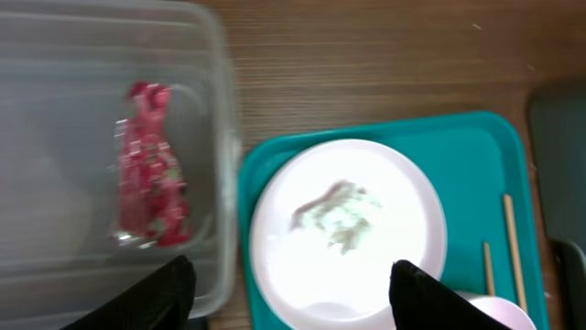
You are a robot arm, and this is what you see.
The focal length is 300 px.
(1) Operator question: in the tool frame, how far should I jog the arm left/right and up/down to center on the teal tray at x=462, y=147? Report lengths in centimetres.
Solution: 18.3 centimetres to the right and 5.0 centimetres down
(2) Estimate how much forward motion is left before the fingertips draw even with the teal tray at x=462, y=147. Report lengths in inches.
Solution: 8.9 inches
